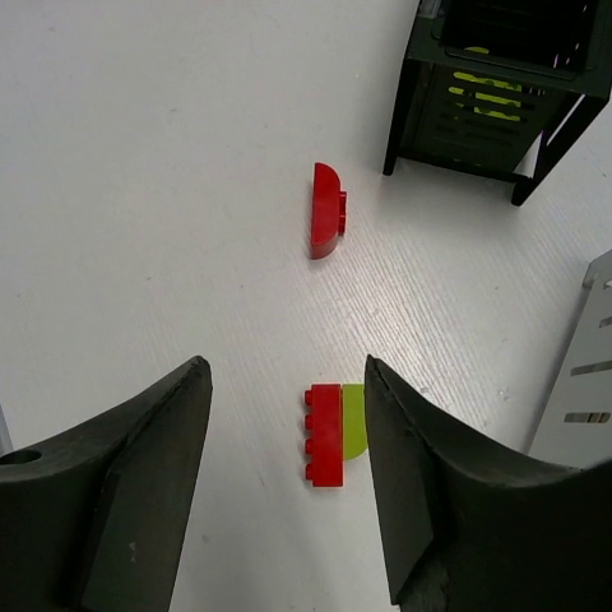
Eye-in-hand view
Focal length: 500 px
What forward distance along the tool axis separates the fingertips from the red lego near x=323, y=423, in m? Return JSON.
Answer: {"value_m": 0.065}
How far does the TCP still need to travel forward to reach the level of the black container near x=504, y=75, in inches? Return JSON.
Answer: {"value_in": 6.9}
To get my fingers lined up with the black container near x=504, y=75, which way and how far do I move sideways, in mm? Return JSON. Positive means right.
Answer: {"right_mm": 107}
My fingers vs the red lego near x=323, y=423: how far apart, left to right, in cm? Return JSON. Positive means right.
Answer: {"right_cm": 1.6}
